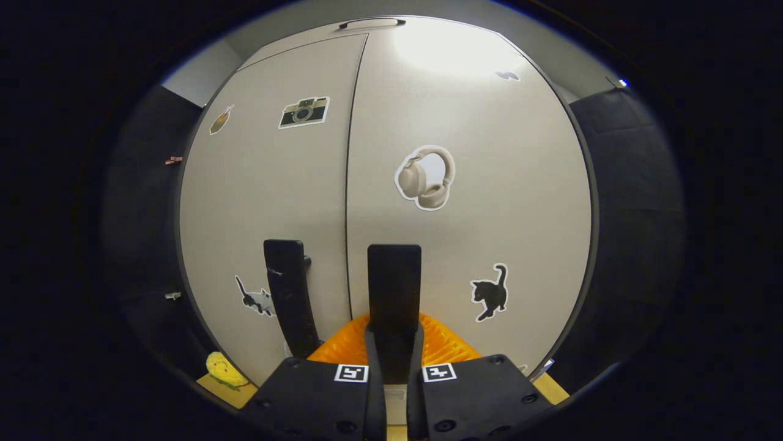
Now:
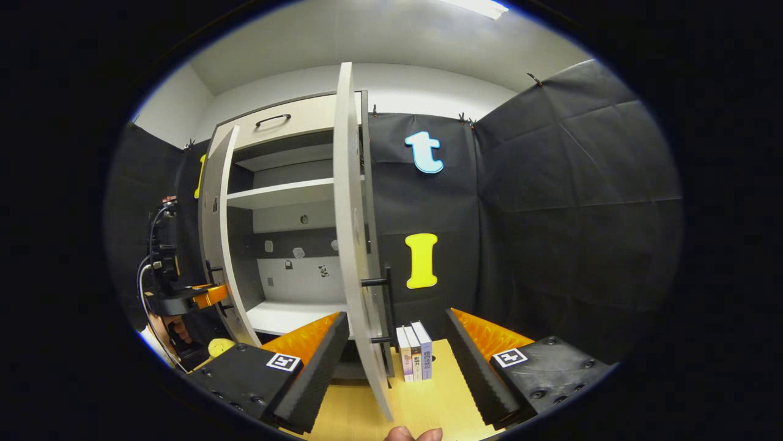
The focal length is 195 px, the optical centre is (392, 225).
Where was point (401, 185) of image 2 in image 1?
hidden
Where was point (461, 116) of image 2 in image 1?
hidden
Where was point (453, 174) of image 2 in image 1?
hidden
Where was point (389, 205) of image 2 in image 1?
hidden
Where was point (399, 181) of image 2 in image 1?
hidden
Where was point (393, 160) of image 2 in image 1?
hidden
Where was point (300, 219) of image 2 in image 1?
hidden
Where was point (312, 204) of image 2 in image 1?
hidden
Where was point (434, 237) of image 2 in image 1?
hidden
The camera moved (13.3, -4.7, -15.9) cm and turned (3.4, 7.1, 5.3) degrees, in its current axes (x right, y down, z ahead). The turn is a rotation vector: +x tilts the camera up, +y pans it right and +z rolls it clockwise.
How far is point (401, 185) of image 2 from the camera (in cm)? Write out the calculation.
Match in image 1: hidden, so can't triangulate
Depth by eye ≈ 86.3 cm
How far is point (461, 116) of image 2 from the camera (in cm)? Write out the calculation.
Match in image 1: hidden, so can't triangulate
Depth by eye ≈ 96.3 cm
